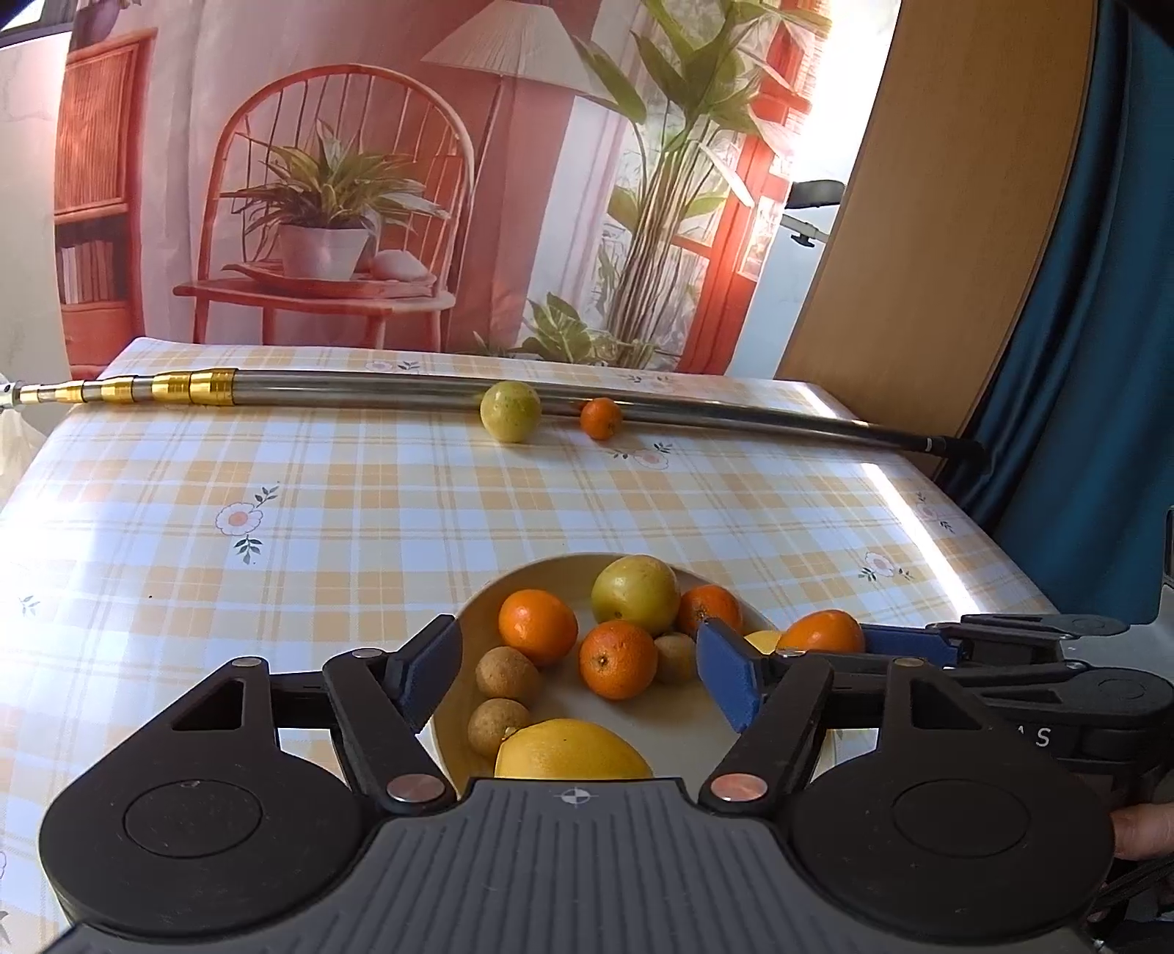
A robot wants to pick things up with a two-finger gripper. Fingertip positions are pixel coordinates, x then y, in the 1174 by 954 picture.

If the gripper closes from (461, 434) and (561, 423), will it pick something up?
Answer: Yes

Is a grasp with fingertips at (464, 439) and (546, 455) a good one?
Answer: No

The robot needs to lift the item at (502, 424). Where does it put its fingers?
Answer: [[478, 404], [542, 445]]

